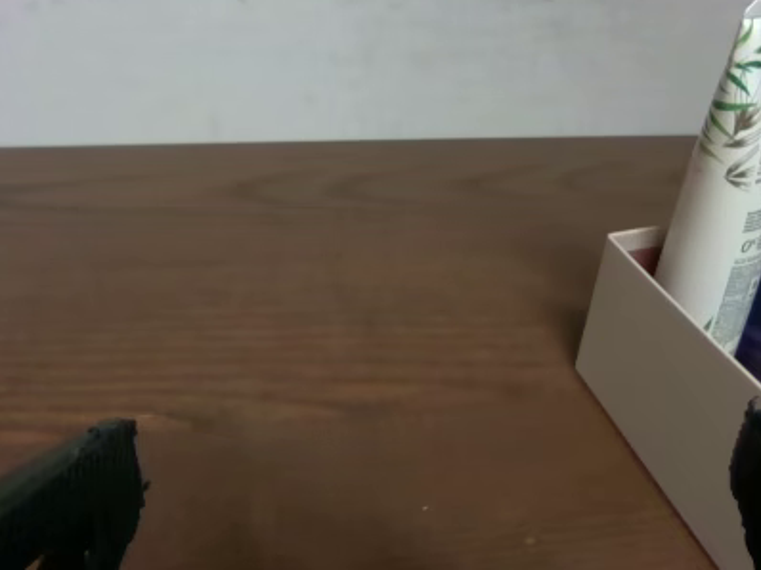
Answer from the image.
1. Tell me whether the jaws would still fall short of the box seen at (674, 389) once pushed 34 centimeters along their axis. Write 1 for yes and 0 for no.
0
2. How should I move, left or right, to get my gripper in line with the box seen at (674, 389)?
right
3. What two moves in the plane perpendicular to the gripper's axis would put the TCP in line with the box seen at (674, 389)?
right: 10.9 centimeters; down: 11.1 centimeters
